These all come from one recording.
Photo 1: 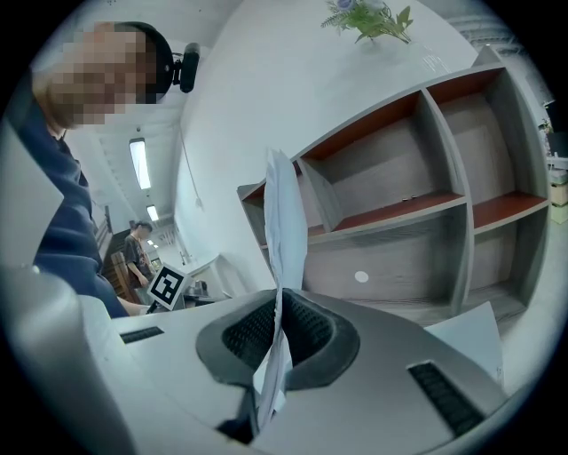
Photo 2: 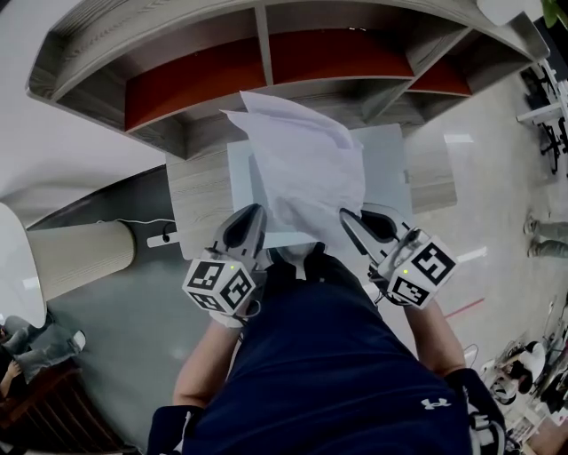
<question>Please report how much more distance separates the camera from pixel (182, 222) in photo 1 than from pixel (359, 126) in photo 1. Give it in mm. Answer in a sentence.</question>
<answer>Behind pixel (359, 126) in photo 1, at a greater camera distance, sits pixel (182, 222) in photo 1, by 2291 millimetres.</answer>
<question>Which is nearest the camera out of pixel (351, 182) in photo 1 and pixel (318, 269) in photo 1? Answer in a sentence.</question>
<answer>The nearer to the camera, of pixel (351, 182) in photo 1 and pixel (318, 269) in photo 1, is pixel (351, 182) in photo 1.</answer>
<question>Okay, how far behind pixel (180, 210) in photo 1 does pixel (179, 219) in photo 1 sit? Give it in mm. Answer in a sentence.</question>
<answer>Pixel (179, 219) in photo 1 sits deeper in the scene than pixel (180, 210) in photo 1, by 371 millimetres.</answer>
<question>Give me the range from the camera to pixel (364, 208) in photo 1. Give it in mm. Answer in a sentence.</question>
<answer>The estimated depth of pixel (364, 208) in photo 1 from the camera is 365 millimetres.</answer>
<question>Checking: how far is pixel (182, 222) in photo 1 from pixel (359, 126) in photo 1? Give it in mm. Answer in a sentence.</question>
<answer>Pixel (182, 222) in photo 1 and pixel (359, 126) in photo 1 sit about 3318 millimetres from each other.</answer>
